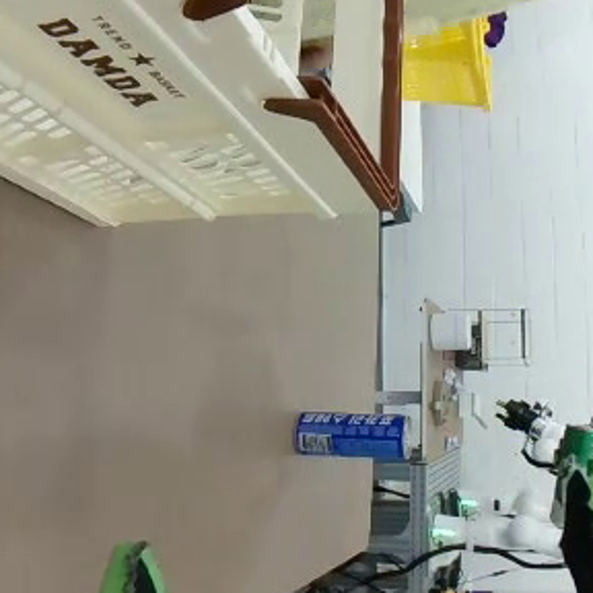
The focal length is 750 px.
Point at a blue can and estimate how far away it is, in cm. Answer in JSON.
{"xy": [326, 433], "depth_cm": 84.9}
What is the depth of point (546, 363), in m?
4.248
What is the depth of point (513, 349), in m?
3.096
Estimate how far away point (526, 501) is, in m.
3.179
